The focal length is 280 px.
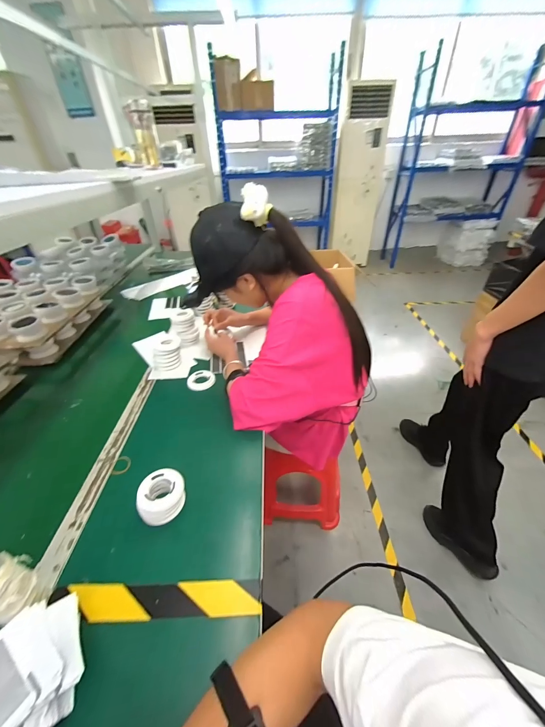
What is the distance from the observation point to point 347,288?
5.334 feet

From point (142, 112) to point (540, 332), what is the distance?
1.444 m

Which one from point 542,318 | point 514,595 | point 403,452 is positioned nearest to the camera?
point 542,318

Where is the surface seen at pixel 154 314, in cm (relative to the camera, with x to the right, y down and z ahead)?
(-47.0, -19.5, 111.3)

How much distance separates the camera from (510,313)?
62.1 centimetres

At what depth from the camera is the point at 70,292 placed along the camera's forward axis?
1.015m

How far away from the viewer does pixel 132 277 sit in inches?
61.70

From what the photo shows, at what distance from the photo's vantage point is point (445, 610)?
91.6 centimetres

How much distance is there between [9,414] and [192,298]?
0.586 meters

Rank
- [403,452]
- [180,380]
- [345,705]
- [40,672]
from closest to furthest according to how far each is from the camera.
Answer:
[345,705], [40,672], [180,380], [403,452]

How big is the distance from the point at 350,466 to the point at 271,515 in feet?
1.601

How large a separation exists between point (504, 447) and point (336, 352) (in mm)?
1337

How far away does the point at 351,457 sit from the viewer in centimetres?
139.0

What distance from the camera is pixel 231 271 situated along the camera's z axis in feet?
2.038

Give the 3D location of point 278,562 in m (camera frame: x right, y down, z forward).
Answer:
(0.021, 0.749, 1.048)

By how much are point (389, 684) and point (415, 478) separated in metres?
1.383

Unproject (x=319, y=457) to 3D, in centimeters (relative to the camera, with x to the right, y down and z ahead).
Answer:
(14.3, 28.4, 83.8)

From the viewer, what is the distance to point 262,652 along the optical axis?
0.304 m

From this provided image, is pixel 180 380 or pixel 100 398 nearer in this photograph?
pixel 180 380

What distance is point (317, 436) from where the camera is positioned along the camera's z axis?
2.654 ft

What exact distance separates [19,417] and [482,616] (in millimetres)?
1567

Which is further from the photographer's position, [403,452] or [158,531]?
[403,452]

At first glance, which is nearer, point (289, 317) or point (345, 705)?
point (345, 705)
